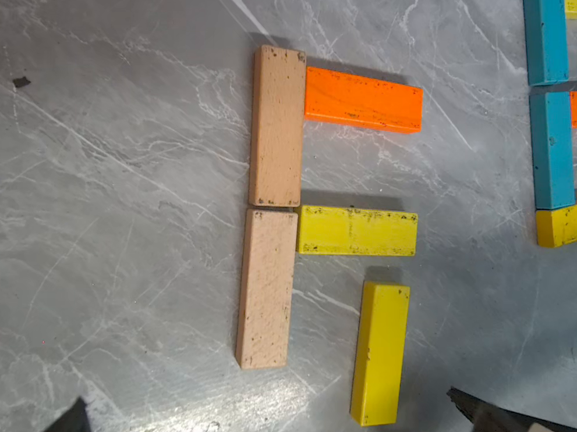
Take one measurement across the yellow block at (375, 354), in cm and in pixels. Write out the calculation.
Actual size ≈ 3.3 cm
Edge pixels: (357, 352), (403, 358)
Size in the image = √((403 − 357)² + (358 − 352)²) = 46 px
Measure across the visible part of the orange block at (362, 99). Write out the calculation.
Actual size ≈ 3.0 cm
Edge pixels: (359, 127), (366, 78)
Size in the image = √((366 − 359)² + (127 − 78)²) = 49 px
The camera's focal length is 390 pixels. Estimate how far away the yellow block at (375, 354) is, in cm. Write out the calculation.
Distance = focal length × actual size ÷ size in the image = 390 × 3.3 ÷ 46 = 28.0 cm
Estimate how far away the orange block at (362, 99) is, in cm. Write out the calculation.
Distance = focal length × actual size ÷ size in the image = 390 × 3.0 ÷ 49 = 23.9 cm
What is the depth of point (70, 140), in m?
0.207
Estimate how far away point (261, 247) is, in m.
0.231
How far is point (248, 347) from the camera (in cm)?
23.0
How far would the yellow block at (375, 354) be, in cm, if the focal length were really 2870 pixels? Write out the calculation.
Distance = focal length × actual size ÷ size in the image = 2870 × 3.3 ÷ 46 = 205.9 cm
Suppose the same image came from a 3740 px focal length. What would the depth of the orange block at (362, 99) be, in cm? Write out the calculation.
Distance = focal length × actual size ÷ size in the image = 3740 × 3.0 ÷ 49 = 229.0 cm
